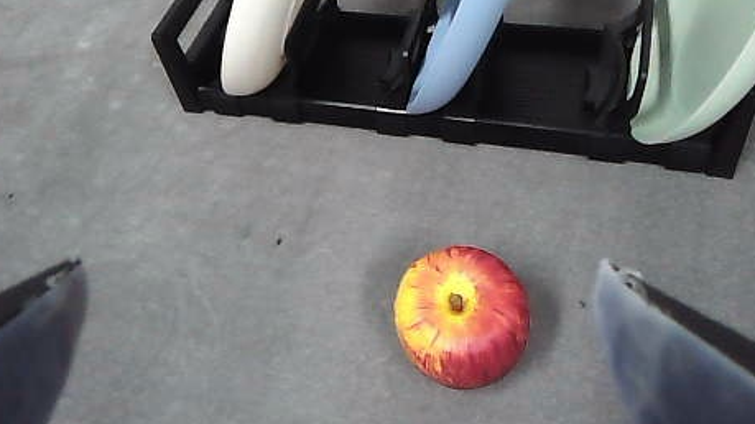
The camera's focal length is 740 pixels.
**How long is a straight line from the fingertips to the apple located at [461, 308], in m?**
It's 0.262 m.

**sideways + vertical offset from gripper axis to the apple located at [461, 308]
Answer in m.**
Go 0.054 m right and 0.148 m down.

